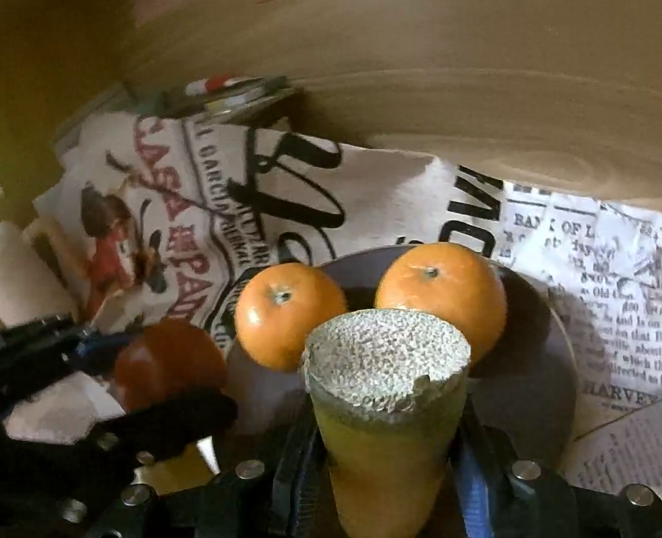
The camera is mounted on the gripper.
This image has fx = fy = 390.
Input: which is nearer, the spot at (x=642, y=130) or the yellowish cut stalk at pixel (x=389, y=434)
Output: yellowish cut stalk at pixel (x=389, y=434)
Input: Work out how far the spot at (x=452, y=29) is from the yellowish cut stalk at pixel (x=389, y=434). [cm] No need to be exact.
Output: 24
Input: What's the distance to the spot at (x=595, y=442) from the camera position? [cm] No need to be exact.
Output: 14
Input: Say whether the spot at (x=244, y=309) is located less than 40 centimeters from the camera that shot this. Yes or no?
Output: Yes.
